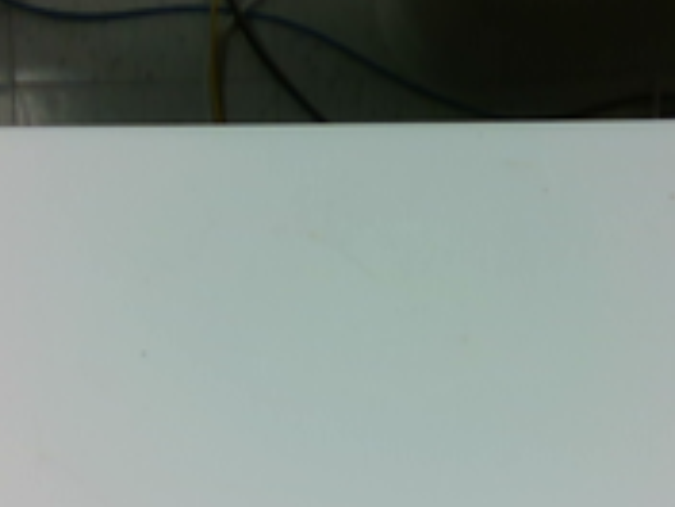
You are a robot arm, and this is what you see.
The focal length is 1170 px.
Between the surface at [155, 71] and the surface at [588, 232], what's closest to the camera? surface at [588, 232]
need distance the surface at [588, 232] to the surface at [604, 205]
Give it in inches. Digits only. 0.4
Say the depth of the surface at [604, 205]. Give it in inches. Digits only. 15.0
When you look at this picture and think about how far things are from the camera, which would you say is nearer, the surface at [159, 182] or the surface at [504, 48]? surface at [159, 182]
